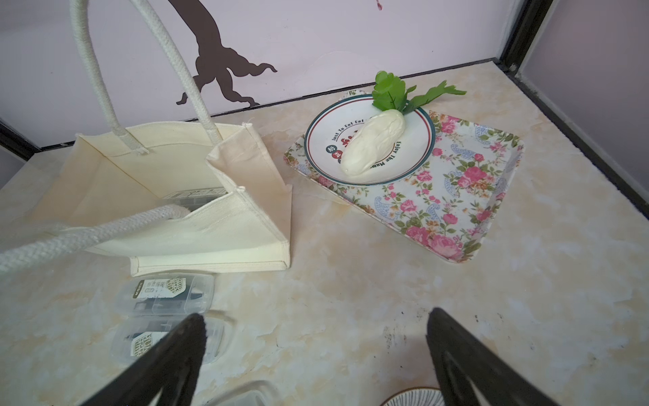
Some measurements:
Question: Tell me: the spot at (x=156, y=292) or the bag at (x=175, y=228), which is nearer the camera?
a) the bag at (x=175, y=228)
b) the spot at (x=156, y=292)
Answer: a

Question: What is the depth value of the spot at (x=483, y=151)?
a) 334 mm
b) 558 mm
c) 199 mm
d) 119 mm
Answer: a

Question: What's the depth of the spot at (x=433, y=231) in this frame?
a) 421 mm
b) 282 mm
c) 627 mm
Answer: b

Question: From this vantage point, how far off is the spot at (x=197, y=102)?
a) 365 mm
b) 137 mm
c) 223 mm
d) 84 mm
Answer: c

Question: What distance separates the spot at (x=542, y=45) from the camera?
a) 422 mm
b) 823 mm
Answer: a

